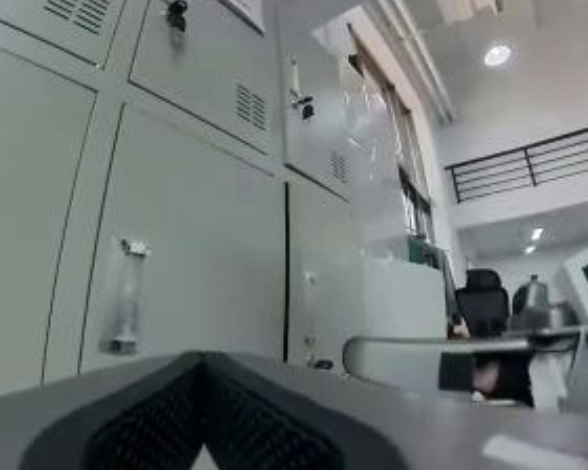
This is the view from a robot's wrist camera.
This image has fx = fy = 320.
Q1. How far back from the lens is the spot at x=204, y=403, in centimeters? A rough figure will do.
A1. 10

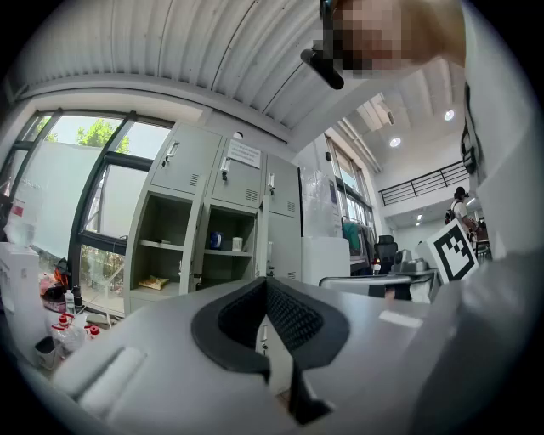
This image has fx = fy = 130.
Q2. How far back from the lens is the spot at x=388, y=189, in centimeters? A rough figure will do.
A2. 487

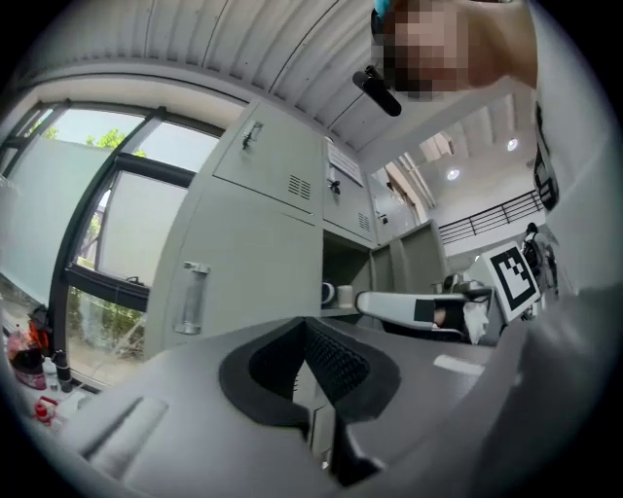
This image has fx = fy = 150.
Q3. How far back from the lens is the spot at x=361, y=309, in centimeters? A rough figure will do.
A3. 14

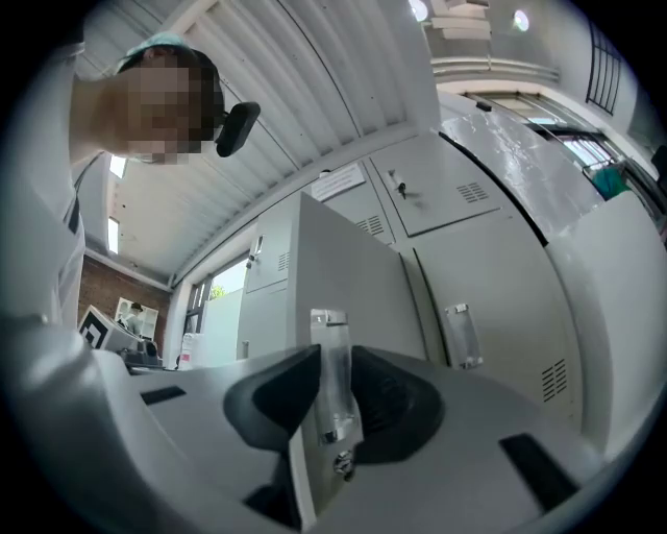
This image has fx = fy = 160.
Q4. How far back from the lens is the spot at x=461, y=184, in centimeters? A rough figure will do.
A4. 32

